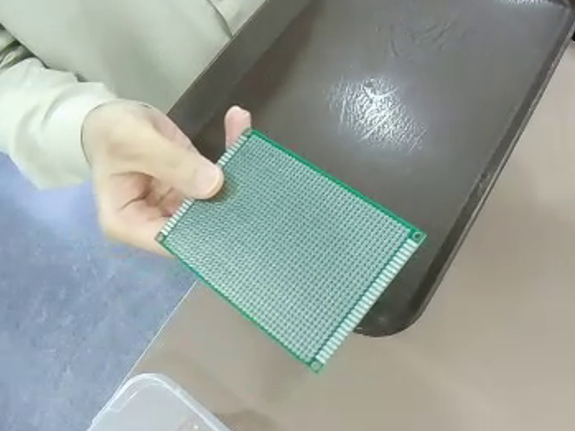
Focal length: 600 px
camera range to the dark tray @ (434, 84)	49.0 cm.
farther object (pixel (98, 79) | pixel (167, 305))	Pixel (167, 305).
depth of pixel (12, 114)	47.9 cm.
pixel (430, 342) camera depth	57.8 cm.
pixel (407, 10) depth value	54.2 cm.
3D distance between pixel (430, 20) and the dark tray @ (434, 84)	8.0 cm.
